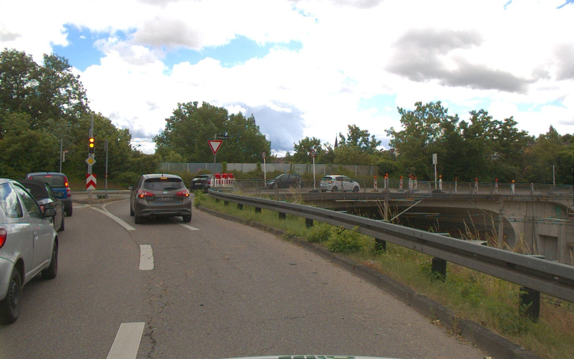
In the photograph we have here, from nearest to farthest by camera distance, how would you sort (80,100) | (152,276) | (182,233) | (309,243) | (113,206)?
(152,276) → (309,243) → (182,233) → (113,206) → (80,100)

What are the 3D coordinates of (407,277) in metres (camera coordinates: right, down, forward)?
(1.62, 1.35, 6.77)

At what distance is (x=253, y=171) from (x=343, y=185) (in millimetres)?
14044

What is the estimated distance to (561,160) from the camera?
2381 inches

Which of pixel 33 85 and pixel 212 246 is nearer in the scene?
pixel 212 246

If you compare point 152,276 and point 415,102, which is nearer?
point 152,276

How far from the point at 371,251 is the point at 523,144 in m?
60.7

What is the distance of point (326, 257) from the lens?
30.3 feet

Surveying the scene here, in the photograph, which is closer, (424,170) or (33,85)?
(33,85)

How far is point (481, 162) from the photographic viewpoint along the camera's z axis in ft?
197

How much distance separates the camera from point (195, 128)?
74.7 m

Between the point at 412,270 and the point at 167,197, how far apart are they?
30.5 feet

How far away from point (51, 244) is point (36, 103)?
50416mm

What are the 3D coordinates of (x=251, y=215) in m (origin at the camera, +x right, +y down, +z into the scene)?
(-1.30, 1.20, 15.57)

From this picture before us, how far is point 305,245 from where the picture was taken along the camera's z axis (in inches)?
418

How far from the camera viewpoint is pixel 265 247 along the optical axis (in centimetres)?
1055

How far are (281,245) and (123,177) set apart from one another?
38.1 m

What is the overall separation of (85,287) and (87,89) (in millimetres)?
52139

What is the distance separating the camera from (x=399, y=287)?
6.44 metres

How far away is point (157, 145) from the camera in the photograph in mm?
77195

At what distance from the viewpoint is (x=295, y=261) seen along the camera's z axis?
29.5 feet

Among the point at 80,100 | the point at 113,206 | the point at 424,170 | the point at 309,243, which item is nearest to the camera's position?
the point at 309,243

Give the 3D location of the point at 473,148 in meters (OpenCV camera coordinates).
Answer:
(22.43, -3.27, 59.50)
